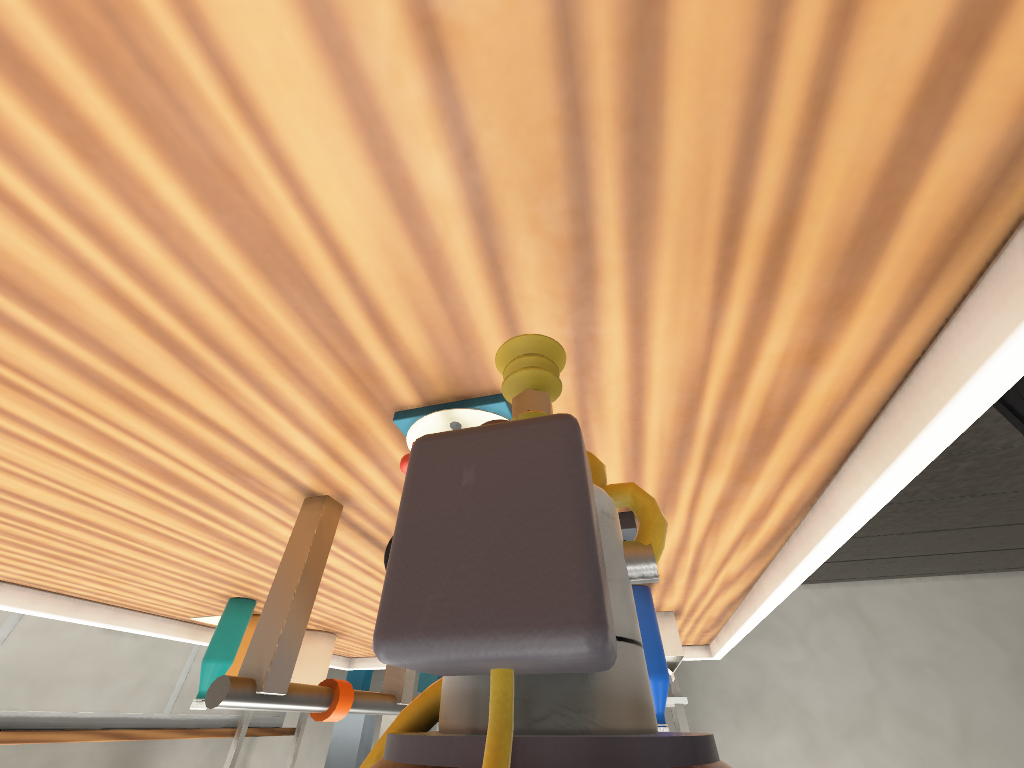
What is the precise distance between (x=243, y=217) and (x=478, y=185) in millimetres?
139

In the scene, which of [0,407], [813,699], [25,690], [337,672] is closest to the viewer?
[0,407]

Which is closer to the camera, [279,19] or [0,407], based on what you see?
[279,19]

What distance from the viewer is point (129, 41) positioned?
0.17 m

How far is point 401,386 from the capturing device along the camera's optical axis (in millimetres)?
337

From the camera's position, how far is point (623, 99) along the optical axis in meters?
0.18

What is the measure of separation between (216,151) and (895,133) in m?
0.34

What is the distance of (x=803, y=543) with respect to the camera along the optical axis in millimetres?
554

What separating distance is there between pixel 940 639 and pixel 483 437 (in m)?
5.31

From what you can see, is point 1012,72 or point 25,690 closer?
point 1012,72

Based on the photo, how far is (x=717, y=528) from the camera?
22.83 inches

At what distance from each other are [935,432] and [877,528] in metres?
3.37

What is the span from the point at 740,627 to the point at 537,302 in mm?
1109

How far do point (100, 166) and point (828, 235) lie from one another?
41.1cm

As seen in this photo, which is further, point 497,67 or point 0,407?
point 0,407

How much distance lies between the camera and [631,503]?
9.2 centimetres

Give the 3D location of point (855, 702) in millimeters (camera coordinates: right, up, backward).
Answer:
(2827, -2622, -3165)

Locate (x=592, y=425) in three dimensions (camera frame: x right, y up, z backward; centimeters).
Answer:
(8.0, -4.1, -38.0)

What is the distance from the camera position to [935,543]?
2.89m

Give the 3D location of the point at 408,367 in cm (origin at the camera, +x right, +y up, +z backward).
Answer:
(-8.6, 1.4, -31.9)

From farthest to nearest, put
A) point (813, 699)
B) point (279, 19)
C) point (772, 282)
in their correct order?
point (813, 699) > point (772, 282) > point (279, 19)

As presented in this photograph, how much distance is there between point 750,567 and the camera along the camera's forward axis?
72.4 cm

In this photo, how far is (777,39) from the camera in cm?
16.6
